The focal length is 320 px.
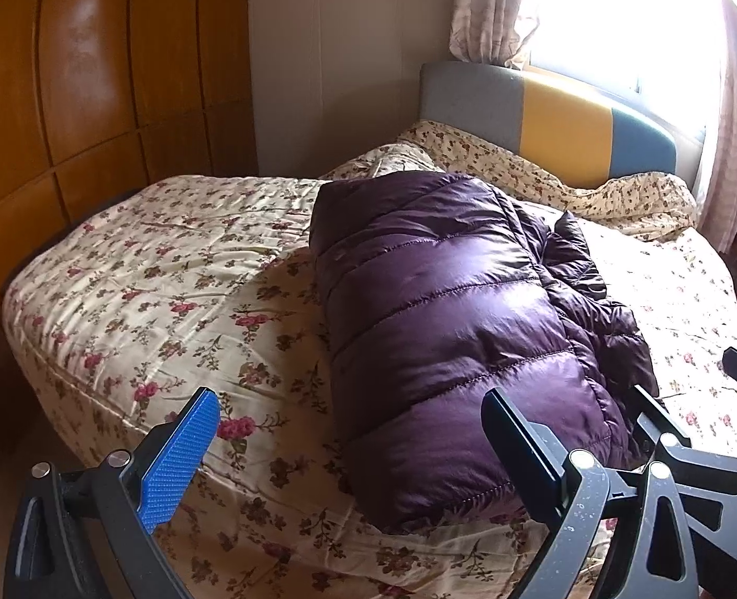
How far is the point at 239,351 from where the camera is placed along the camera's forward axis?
26.8cm

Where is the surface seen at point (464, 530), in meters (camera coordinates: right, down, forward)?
(0.062, 0.144, 0.158)

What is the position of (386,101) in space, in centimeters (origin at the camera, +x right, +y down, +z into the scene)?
(9.6, -96.1, 136.0)

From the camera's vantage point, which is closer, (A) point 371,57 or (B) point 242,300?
(B) point 242,300

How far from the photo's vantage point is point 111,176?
2.750ft

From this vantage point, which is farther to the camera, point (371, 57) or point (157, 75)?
point (371, 57)

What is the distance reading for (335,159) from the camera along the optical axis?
5.307ft

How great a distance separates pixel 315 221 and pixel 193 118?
132.8cm

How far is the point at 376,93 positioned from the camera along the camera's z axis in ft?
4.438

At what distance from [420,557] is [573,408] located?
0.129 metres

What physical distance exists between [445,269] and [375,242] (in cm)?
6.9

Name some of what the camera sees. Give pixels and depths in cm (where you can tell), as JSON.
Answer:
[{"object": "floral bedspread", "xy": [142, 293], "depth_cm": 34.0}, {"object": "wooden wardrobe", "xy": [37, 110]}, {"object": "purple quilted puffer jacket", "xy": [446, 319], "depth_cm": 17.7}]

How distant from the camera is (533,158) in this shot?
99.0 cm

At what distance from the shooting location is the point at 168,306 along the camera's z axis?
0.320 m

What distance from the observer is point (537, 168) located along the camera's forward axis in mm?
944

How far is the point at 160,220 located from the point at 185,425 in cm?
59.4

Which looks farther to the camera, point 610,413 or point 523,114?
point 523,114

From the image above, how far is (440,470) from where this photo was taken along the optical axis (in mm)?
123
